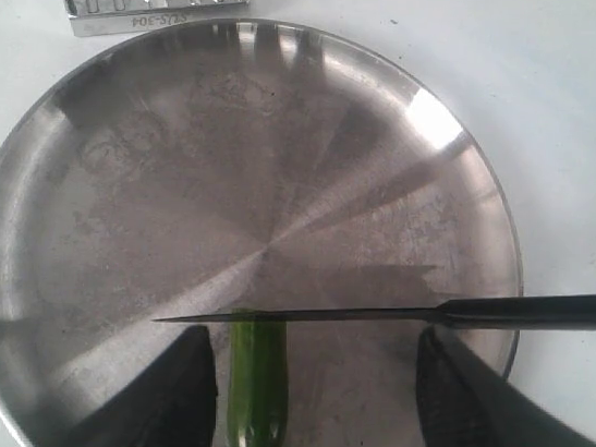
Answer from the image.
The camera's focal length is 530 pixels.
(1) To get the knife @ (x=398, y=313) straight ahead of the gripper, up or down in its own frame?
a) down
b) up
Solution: a)
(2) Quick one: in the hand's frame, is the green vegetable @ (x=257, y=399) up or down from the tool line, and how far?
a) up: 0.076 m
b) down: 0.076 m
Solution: b)
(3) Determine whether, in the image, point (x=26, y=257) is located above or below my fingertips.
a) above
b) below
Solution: a)
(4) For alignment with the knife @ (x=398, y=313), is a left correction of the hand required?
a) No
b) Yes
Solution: a)
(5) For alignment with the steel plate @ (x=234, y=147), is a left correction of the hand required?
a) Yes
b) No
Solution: a)
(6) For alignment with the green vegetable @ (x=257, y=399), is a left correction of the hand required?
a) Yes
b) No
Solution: a)
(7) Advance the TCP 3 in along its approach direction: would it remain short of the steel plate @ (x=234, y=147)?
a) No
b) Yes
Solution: b)
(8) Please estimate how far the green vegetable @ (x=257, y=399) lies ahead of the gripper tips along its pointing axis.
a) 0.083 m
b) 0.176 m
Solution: a)
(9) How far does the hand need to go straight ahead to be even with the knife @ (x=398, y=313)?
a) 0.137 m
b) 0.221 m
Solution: a)
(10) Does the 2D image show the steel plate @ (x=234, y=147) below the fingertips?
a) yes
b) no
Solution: b)
